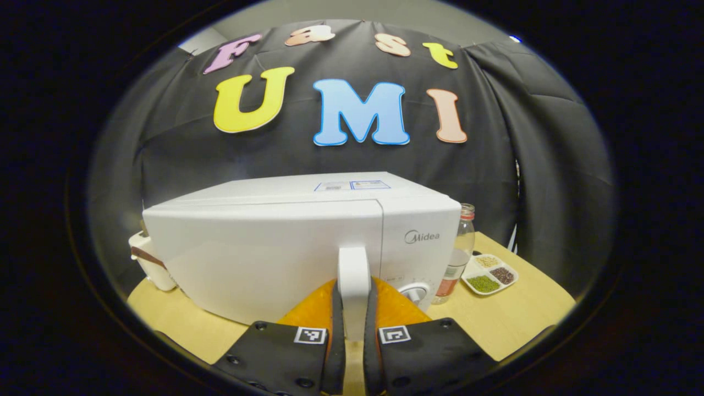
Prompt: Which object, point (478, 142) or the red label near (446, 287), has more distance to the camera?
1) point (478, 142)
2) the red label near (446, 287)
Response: 1)

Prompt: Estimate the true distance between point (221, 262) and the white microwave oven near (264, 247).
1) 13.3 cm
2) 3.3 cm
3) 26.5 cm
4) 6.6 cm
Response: 4)

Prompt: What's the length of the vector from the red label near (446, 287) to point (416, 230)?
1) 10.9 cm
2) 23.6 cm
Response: 2)

